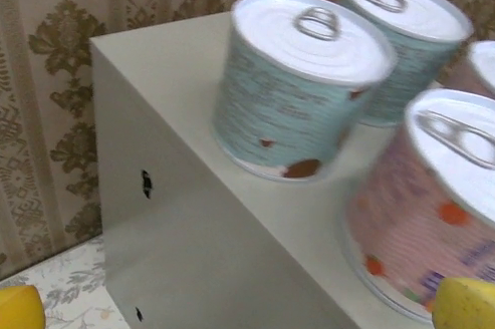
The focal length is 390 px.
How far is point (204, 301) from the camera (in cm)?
25.7
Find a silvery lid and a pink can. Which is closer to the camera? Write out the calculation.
Silvery lid: at (310, 36), depth ~ 17.3 cm
Pink can: at (451, 203), depth ~ 12.1 cm
Compare the depths: 12.1 < 17.3
Closer to the camera: pink can
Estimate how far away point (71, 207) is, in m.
0.49
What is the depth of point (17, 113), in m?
0.36
